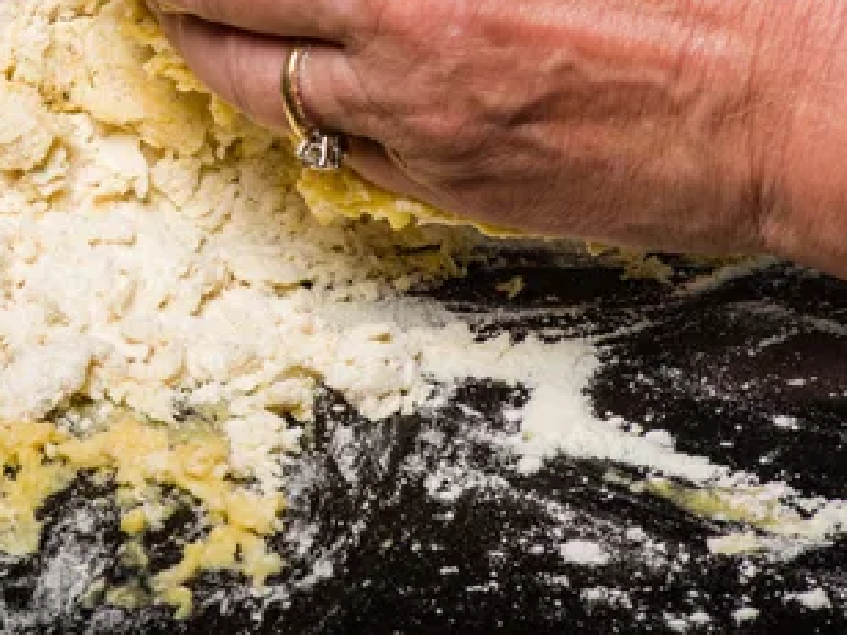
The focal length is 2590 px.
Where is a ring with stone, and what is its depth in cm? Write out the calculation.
Position in the image: (301, 119)
Endpoints: (290, 50), (323, 169)
Size in the image = √((323 - 290)² + (169 - 50)²) = 123 px
Physical size ≈ 2.3 cm
Depth = focal length × physical size / size in the image = 2590 × 2.3 / 123 = 48.4 cm
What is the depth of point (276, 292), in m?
0.524
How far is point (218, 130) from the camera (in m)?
0.527
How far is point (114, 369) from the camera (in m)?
0.505
